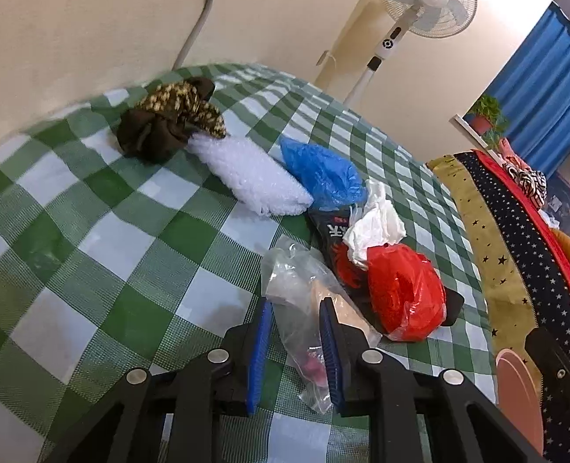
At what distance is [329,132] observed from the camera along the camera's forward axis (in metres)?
0.374

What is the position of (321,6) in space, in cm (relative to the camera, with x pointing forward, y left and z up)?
(52.7, -8.8, 59.7)

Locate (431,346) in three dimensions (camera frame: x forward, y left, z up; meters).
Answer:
(0.181, -0.118, -0.093)

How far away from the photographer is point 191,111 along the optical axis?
0.171 metres

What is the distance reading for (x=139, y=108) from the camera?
0.146 metres

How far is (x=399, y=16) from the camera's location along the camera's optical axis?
0.821 m

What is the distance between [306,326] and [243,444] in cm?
6.4

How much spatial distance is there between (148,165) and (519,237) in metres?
0.729

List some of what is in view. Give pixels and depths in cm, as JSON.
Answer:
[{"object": "green checked cloth", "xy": [77, 232], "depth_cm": 10.6}]

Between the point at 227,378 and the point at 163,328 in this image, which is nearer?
the point at 227,378

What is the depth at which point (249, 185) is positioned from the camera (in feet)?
0.561

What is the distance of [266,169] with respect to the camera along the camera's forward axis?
19.6 centimetres

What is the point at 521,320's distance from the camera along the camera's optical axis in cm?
35.9

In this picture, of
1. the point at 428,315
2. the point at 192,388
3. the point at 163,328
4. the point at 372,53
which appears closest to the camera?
the point at 192,388

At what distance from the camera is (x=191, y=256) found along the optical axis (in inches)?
5.50

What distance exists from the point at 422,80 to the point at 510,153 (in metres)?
0.990

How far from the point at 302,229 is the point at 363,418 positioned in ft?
0.441

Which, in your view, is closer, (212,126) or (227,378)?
(227,378)
